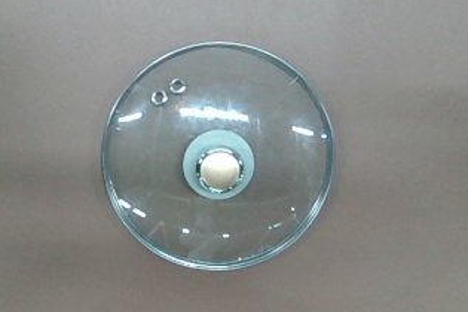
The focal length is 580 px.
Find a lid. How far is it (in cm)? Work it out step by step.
Position in the image: (219, 140)
Edge pixels: (103, 156), (333, 156)
Span in the image = 333 - 103 = 230 px
Real span ≈ 23.6 cm
Depth = focal length · real span / span in the image = 580 · 23.6 / 230 = 59.5 cm
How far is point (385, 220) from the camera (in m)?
0.608
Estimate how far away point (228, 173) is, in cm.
56.2
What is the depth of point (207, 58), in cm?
57.5
